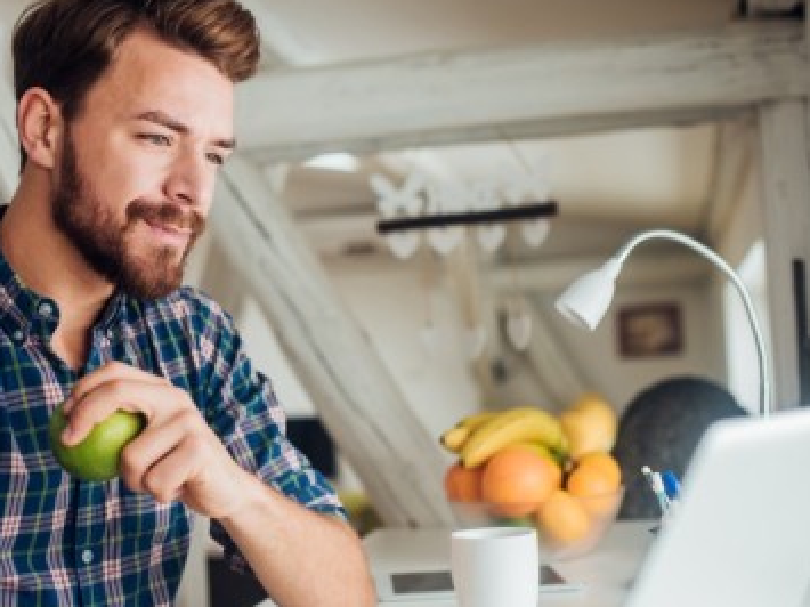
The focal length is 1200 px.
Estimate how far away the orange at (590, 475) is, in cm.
170.9
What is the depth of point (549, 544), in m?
1.696
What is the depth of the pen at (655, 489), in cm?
136.0
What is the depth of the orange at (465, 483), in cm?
178.1
